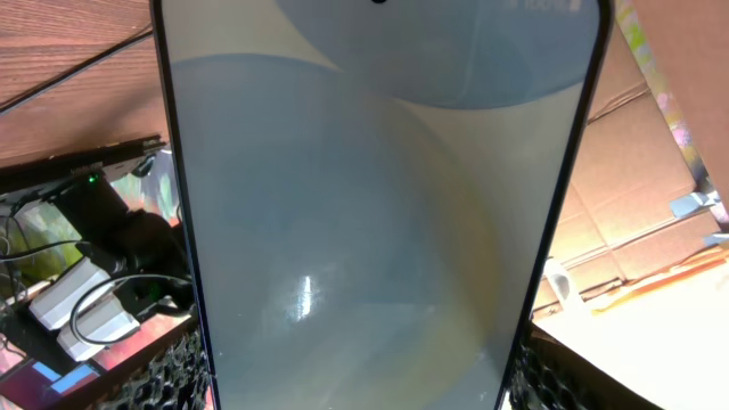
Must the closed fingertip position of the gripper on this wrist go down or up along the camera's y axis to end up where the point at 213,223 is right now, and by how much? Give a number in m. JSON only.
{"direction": "up", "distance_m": 0.030}

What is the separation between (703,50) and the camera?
0.569m

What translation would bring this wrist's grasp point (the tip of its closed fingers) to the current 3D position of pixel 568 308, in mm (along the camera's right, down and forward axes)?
(542, 239, 884)

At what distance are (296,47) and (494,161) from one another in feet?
0.136

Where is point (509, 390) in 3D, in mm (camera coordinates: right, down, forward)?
(35, 45, 90)

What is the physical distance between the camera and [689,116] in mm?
708

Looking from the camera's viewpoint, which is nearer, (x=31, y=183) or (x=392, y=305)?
(x=392, y=305)

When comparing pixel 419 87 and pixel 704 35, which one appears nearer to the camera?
pixel 419 87

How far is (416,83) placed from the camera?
66 mm

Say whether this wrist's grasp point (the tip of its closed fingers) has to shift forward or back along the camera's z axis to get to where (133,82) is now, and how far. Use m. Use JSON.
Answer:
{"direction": "forward", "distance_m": 0.292}

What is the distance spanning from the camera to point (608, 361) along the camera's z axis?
0.999 meters

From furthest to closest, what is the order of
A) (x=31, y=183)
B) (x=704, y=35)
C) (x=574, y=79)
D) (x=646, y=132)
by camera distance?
(x=646, y=132) > (x=704, y=35) > (x=31, y=183) > (x=574, y=79)

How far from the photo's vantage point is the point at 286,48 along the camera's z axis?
6.4 cm

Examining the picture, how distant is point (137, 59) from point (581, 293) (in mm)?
1054

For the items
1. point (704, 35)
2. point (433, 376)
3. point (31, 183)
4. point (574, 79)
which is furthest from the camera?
point (704, 35)

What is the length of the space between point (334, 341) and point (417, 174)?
4.2 centimetres

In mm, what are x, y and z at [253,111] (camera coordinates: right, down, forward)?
(-20, -17, 67)

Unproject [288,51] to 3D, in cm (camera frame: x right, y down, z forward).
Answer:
(-1.3, -2.7, 6.4)

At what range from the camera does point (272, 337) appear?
0.083 m

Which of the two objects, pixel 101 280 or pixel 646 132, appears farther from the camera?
pixel 646 132

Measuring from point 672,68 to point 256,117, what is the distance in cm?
87.8

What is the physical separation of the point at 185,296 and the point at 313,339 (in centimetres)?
40.7

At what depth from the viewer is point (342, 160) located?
0.070 meters

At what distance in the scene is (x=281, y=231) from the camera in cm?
7.5

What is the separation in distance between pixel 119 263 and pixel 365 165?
44.2 centimetres

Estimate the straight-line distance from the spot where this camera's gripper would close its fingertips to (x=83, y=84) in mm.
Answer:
380

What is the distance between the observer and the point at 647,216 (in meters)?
0.859
